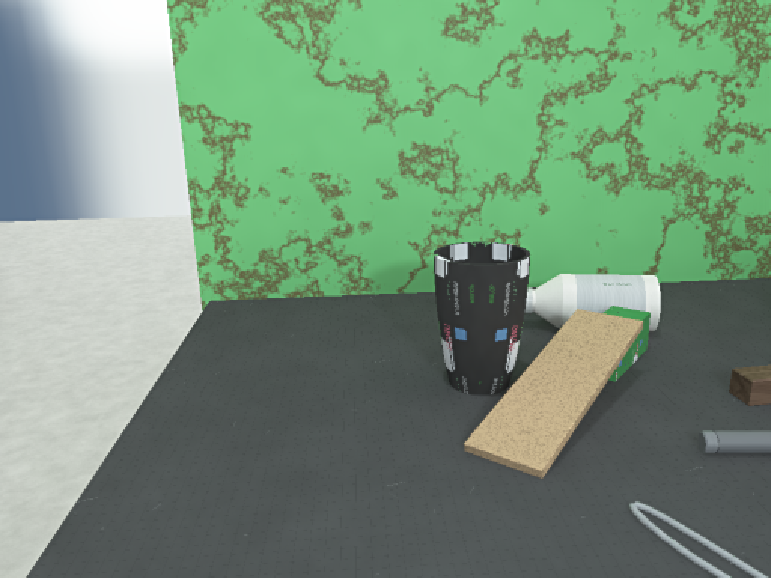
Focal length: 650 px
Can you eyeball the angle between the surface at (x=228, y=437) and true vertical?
90°

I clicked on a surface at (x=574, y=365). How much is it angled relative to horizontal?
13°

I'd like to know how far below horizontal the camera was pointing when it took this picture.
17°

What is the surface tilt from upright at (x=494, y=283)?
2°

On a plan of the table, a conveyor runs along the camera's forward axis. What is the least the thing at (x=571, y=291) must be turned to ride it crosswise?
9°

